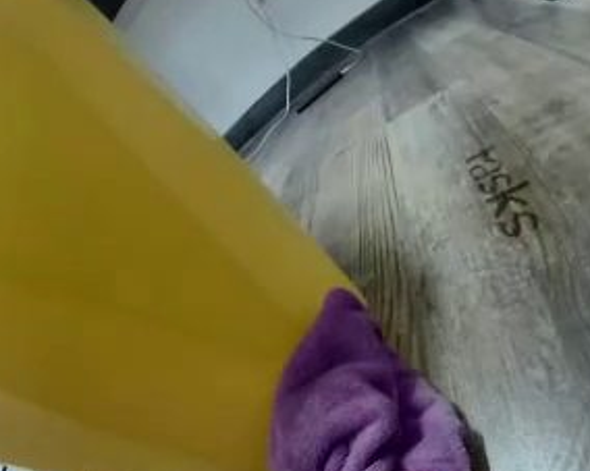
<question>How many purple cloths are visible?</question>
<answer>Just one</answer>
<question>dist the cloth seen at (x=362, y=451) to point (x=418, y=144) in inches? Reply in plain English.</question>
<answer>It comes to 11.2 inches.</answer>
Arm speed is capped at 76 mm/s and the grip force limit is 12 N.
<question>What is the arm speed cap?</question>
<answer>The arm speed is capped at 76 mm/s.</answer>
<question>Depth of point (x=422, y=312) from the viewer in inches? Reply in plain English.</question>
<answer>The camera is 6.3 inches from point (x=422, y=312).</answer>
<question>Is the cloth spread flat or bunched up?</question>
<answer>The cloth is bunched up.</answer>
<question>What is the true 3D distance from point (x=347, y=123) to point (x=578, y=90) in inches? Reply in plain English.</question>
<answer>It's about 13.9 inches.</answer>
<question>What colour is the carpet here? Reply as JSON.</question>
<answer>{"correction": "The floor is wood-look planks, not carpet", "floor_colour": "grey"}</answer>
<question>what depth is the cloth seen at (x=362, y=451) at
Report lengths in inches. Reply in plain English.</question>
<answer>Roughly 3.3 inches.</answer>
